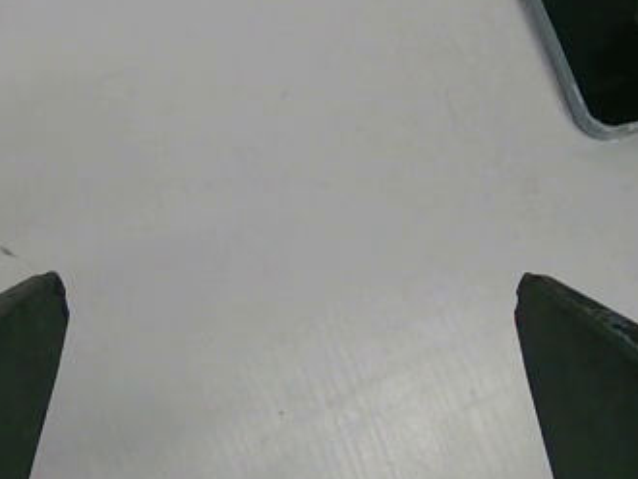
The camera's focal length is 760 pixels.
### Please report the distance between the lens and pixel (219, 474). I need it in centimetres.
That's 28.8 cm.

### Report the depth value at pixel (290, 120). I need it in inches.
Roughly 13.2 in from the viewpoint.

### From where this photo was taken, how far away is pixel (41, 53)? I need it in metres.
Somewhere near 0.326 m.

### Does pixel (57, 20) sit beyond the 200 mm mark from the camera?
Yep

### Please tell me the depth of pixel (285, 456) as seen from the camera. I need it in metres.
About 0.294 m.

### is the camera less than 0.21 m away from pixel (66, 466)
Nope

